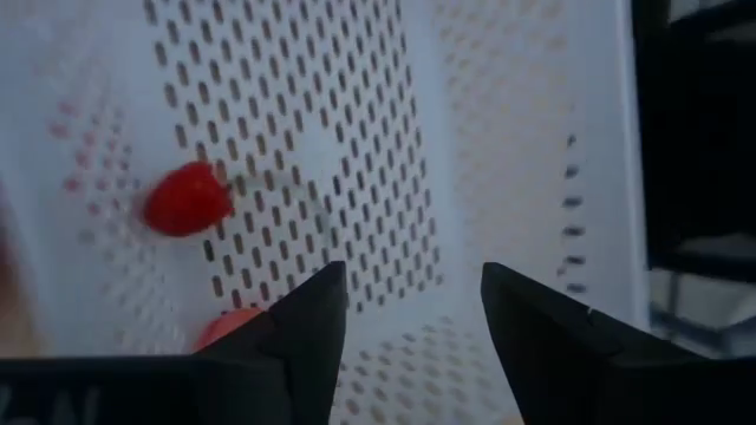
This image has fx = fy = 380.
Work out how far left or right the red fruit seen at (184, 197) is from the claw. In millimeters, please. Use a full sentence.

I need to move sideways to line up with the red fruit seen at (184, 197), and the move is 83 mm to the left.

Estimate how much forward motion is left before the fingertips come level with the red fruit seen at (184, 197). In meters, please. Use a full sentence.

In the gripper's forward direction, the gap from the tips to the red fruit seen at (184, 197) measures 0.039 m.

